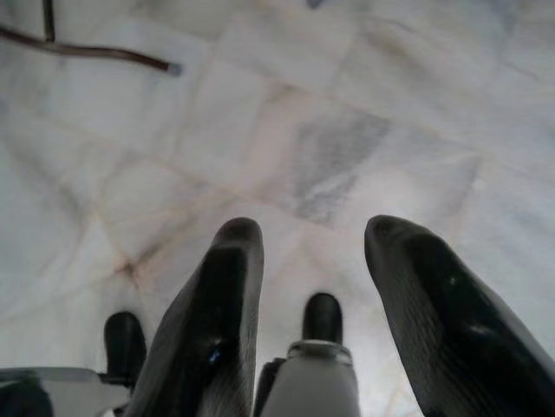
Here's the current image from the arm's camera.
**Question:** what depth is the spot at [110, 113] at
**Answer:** 80.2 cm

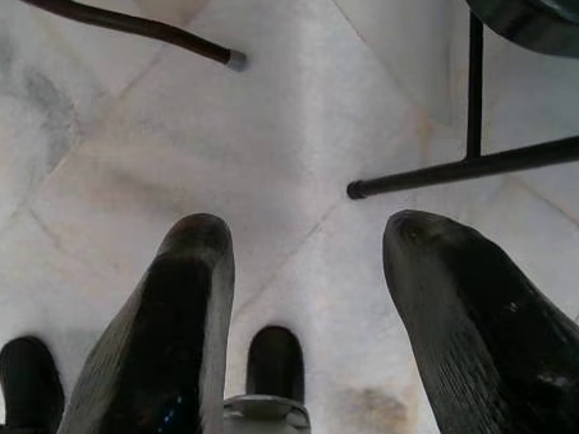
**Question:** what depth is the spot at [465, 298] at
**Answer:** 7.0 cm

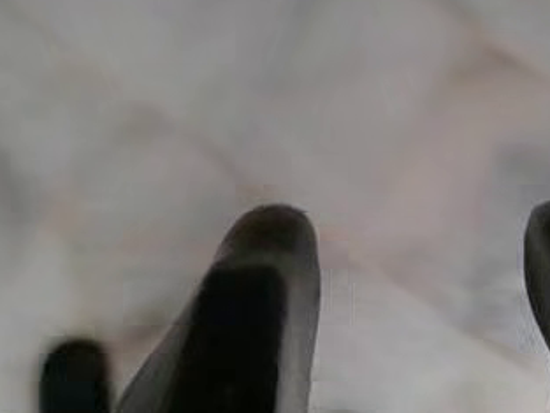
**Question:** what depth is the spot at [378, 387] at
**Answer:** 66.1 cm

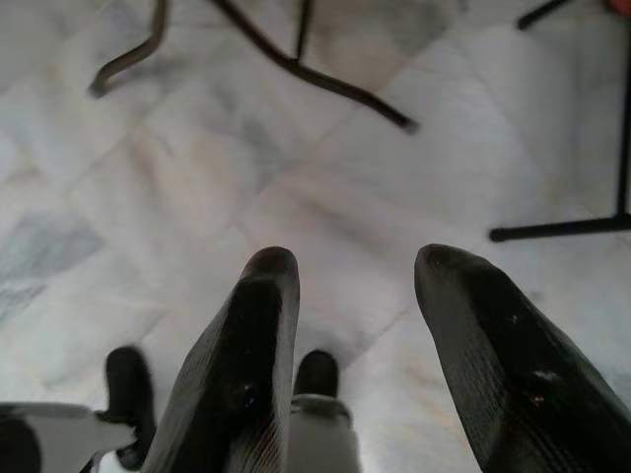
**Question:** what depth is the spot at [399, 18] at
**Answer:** 81.5 cm

